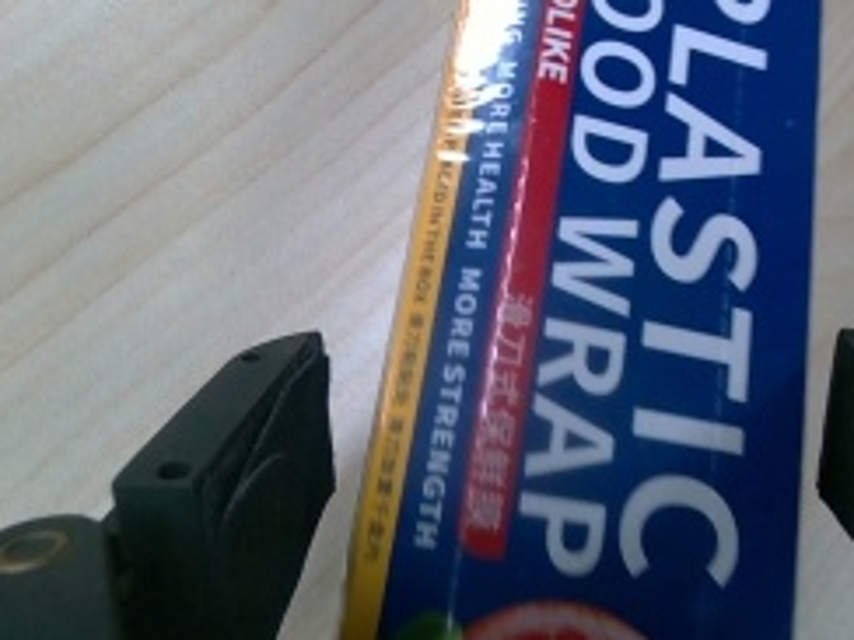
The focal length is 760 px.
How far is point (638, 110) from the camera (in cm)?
8.7
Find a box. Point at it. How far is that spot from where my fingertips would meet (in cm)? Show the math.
Where the fingertips would meet: at (573, 376), depth: about 11.2 cm
Box: at (568, 596), depth: about 7.4 cm
Forward = object depth - fingertip depth = 7.4 - 11.2 = -3.8 cm
Right of the fingertips: about -0.4 cm
Down from the fingertips: about 1.9 cm
Straight-line distance = sqrt(forward^2 + right^2 + down^2) = sqrt((-3.8)^2 + (-0.4)^2 + 1.9^2) = 4.3 cm
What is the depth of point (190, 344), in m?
0.132
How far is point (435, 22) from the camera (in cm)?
15.6
